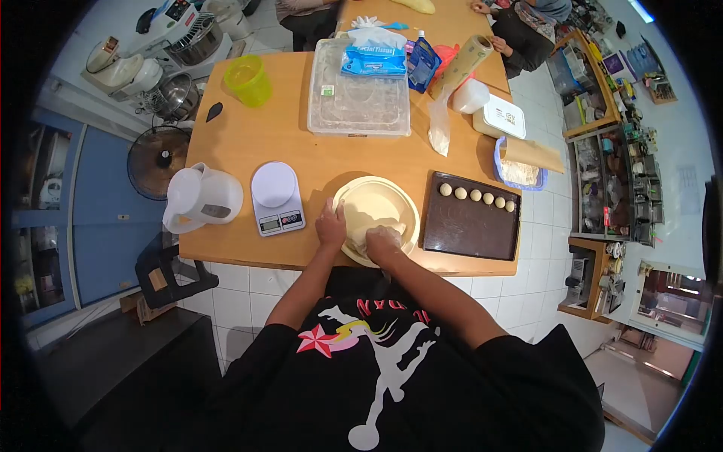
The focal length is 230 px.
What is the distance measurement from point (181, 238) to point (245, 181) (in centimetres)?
30.1

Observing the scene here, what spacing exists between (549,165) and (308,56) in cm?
93.3

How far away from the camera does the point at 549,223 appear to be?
5.024 ft

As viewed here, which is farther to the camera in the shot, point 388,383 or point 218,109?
point 218,109

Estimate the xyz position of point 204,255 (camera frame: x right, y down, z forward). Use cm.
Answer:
(-50.5, 6.5, 59.2)

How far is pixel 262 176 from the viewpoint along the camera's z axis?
1.928 feet

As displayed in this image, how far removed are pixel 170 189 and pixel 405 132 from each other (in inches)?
24.41

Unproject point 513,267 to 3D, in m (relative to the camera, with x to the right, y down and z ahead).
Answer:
(0.533, 0.119, 0.713)

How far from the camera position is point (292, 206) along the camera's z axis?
1.993ft

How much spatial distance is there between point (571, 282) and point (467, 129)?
6.911ft

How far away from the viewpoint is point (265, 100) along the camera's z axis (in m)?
0.581

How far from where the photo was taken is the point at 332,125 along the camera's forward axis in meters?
0.570

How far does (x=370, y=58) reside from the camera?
49.6 cm

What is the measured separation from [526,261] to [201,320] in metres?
2.481

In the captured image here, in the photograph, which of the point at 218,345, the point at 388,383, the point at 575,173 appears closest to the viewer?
the point at 388,383

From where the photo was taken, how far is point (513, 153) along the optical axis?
0.625 m

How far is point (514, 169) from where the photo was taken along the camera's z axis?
0.659 m

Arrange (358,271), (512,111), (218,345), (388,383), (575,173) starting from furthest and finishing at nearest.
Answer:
(575,173), (218,345), (512,111), (358,271), (388,383)

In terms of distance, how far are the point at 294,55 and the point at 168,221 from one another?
26.02 inches

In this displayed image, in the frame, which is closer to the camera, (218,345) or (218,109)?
(218,109)

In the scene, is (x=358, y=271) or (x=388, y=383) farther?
(x=358, y=271)

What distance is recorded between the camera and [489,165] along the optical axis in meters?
0.686

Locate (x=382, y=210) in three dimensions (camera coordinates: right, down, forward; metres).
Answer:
(0.045, -0.069, 0.665)
